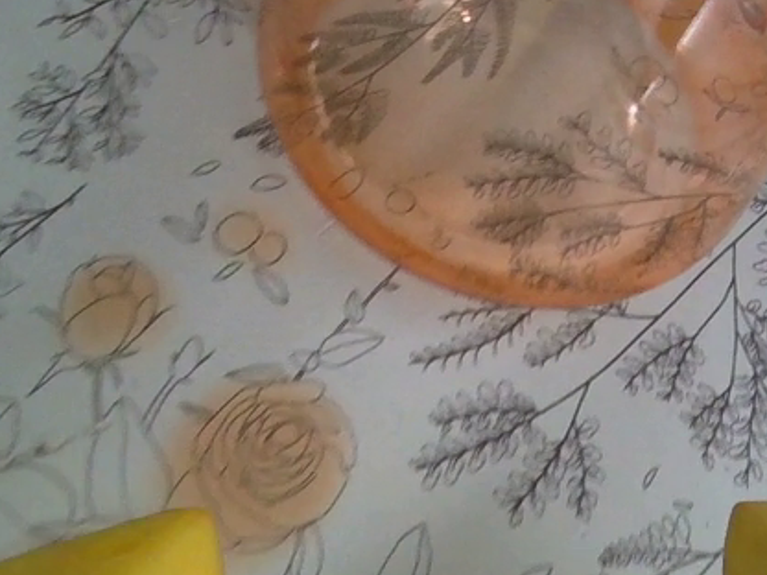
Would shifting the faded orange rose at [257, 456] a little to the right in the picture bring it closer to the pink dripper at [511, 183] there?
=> Yes.
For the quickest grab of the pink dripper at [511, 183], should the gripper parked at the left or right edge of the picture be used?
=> Right.
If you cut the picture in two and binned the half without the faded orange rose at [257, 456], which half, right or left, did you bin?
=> Right.
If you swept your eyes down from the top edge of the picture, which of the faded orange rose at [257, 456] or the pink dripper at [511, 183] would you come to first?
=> The pink dripper.
